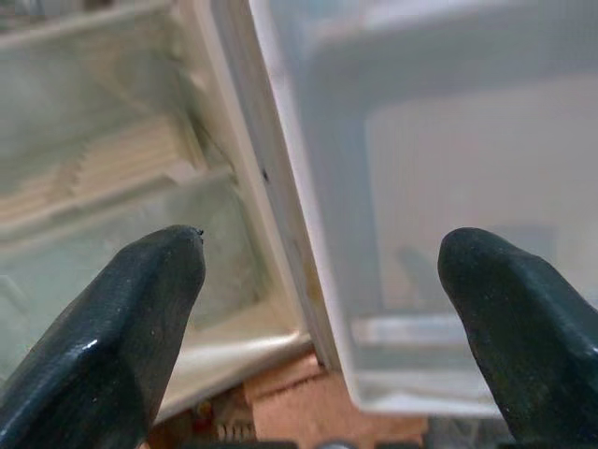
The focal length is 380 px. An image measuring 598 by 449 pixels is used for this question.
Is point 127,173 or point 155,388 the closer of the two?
point 155,388

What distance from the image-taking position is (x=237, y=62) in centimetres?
28.7

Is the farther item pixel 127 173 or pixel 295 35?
pixel 127 173

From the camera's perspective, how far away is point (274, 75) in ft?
0.62

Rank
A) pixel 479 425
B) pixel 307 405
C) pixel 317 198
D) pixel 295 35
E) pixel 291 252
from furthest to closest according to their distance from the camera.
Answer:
pixel 479 425 → pixel 307 405 → pixel 291 252 → pixel 317 198 → pixel 295 35

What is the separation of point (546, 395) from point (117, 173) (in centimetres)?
45.0

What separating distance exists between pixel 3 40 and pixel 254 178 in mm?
238

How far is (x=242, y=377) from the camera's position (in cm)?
49.8

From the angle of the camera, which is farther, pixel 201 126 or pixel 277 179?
pixel 201 126

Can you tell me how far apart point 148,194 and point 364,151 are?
283 millimetres

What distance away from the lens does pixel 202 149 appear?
44.8 centimetres

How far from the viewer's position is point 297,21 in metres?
0.18

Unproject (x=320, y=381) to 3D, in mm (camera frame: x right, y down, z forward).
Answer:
(26, 206, 502)

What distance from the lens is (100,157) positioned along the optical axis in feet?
1.58

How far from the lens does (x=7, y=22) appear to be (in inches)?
12.41

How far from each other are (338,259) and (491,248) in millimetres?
186

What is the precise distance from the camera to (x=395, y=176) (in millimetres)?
243

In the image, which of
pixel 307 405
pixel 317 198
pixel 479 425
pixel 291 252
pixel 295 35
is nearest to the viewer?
pixel 295 35

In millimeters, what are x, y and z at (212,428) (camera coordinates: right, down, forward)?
(-154, 353, 657)

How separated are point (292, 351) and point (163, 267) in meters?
0.47

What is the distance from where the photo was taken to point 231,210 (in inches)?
18.70

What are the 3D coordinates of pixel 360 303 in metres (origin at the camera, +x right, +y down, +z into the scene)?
(0.045, 0.060, 0.293)
